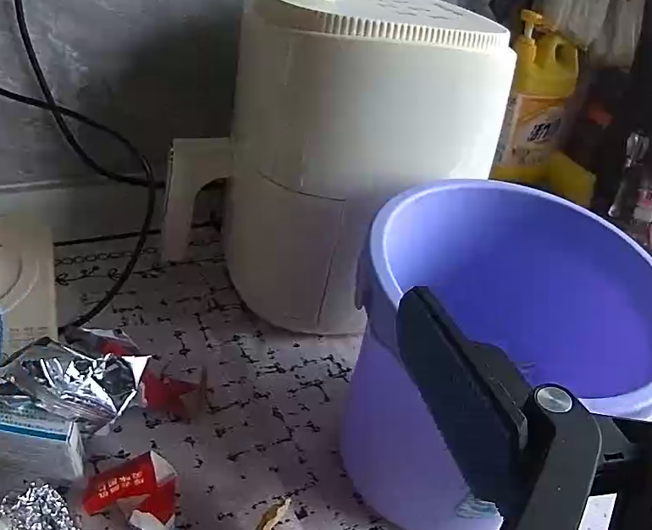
Give me the depth of the purple bucket seen at (519, 346). (in cm) Number only. 37.0
distance camera the spot at pixel (584, 345)
(in cm) Number only. 32.8
Check: the spot at pixel (19, 372) nearer than 9 cm to camera? Reply YES or NO. NO
Which is closer: the spot at pixel (218, 313), the spot at pixel (434, 155)? spot at pixel (434, 155)
What distance is there between the spot at pixel (584, 345) and the purple bucket seen at (519, 346) (cm)? Number only. 5.5
how far apart the spot at pixel (19, 372) and the spot at pixel (250, 210)
(in cm) Number only. 21.3
How far is the spot at pixel (265, 209) from the spot at pixel (218, 313) (cm)? Number only. 11.2
In this picture, how far from the camera is the spot at pixel (311, 442) (cm)? Number only. 35.2
